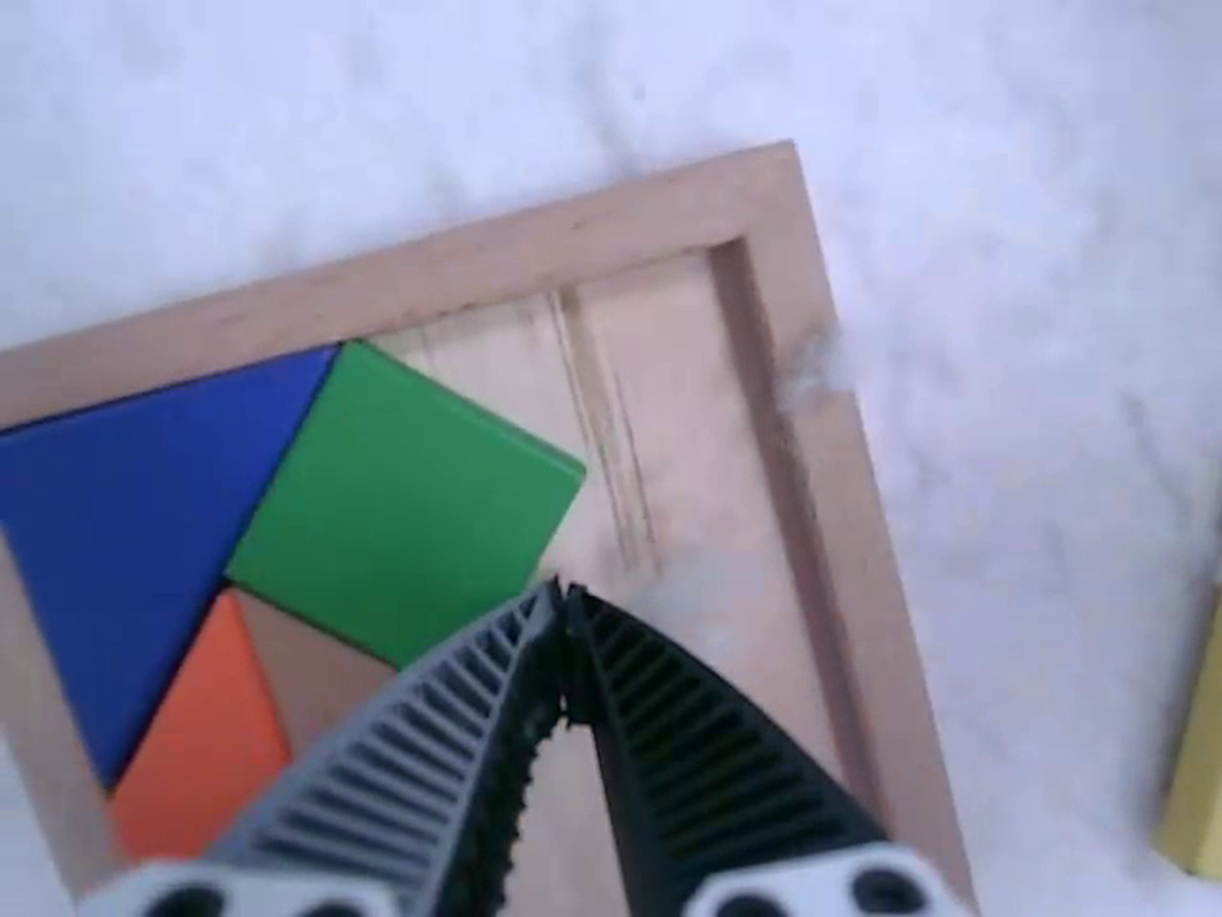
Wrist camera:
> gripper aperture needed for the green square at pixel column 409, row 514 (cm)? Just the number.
3.5
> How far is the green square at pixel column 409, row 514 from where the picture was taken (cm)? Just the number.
11.3
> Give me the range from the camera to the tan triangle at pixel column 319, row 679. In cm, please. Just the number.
11.5
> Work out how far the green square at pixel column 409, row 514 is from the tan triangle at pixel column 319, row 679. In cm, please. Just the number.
2.5
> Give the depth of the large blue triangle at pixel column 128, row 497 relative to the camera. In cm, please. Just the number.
11.1
